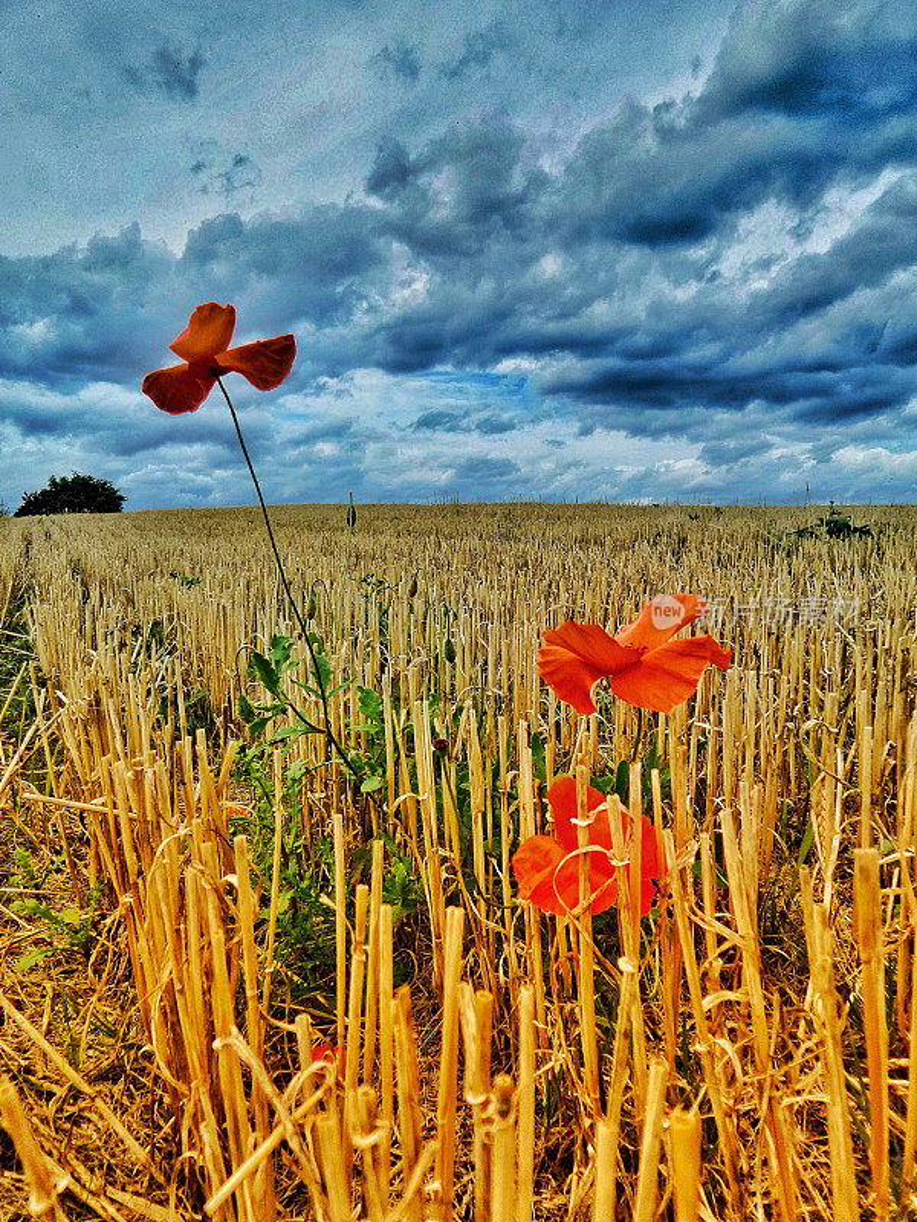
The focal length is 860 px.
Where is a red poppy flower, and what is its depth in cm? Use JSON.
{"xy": [631, 657], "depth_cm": 34.7}
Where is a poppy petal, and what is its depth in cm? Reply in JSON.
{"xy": [670, 672], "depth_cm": 34.4}
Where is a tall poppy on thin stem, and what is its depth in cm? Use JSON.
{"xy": [197, 388], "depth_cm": 38.8}
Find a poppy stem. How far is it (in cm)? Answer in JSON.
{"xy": [291, 598], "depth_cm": 44.0}
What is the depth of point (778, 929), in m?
0.51
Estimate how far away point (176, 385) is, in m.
0.38
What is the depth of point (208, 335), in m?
0.38
